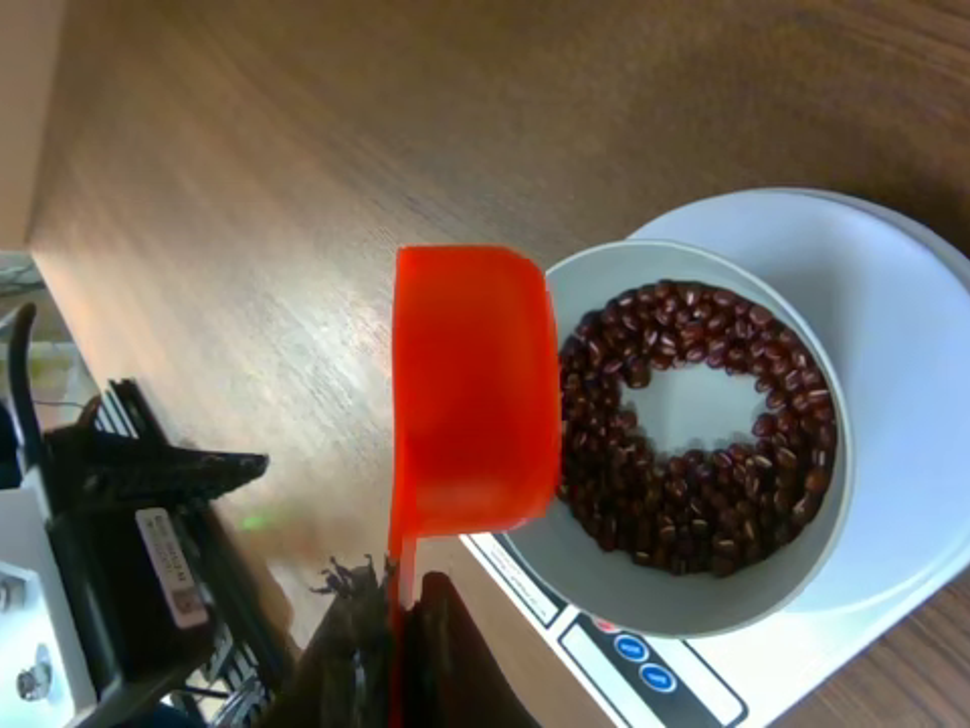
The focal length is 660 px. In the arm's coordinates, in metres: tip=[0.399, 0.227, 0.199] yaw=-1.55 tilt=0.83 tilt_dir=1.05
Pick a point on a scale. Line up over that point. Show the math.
Scale: at (908, 314)
Spot straight below the gripper: (749, 458)
Error right in the image ≈ 0.039 m
Error up in the image ≈ 0.045 m
Image right, in the arm's axes = (cos(yaw), sin(yaw)) = (cos(-1.55), sin(-1.55)) = (0.021, -1.000)
Image up, in the arm's axes = (-sin(yaw), cos(yaw)) = (1.000, 0.021)
Move = error right × image right + error up × image up = 0.039 × (0.021, -1.000) + 0.045 × (1.000, 0.021) = (0.046, -0.038) m
New position = tip + move = (0.399, 0.227) + (0.046, -0.038) = (0.445, 0.189) m
Length of the move = √(0.046² + (-0.038)²) = 0.060 m
Lined up before the move (within 0.02 m)? 0.060 ≥ 0.02, so no
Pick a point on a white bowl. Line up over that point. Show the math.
White bowl: at (696, 405)
Spot straight below the gripper: (749, 458)
Error right in the image ≈ -0.019 m
Error up in the image ≈ 0.015 m
Image right, in the arm's axes = (cos(yaw), sin(yaw)) = (cos(-1.55), sin(-1.55)) = (0.021, -1.000)
Image up, in the arm's axes = (-sin(yaw), cos(yaw)) = (1.000, 0.021)
Move = error right × image right + error up × image up = -0.019 × (0.021, -1.000) + 0.015 × (1.000, 0.021) = (0.015, 0.019) m
New position = tip + move = (0.399, 0.227) + (0.015, 0.019) = (0.414, 0.246) m
Length of the move = √(0.015² + 0.019²) = 0.024 m
Lined up before the move (within 0.02 m)? 0.024 ≥ 0.02, so no
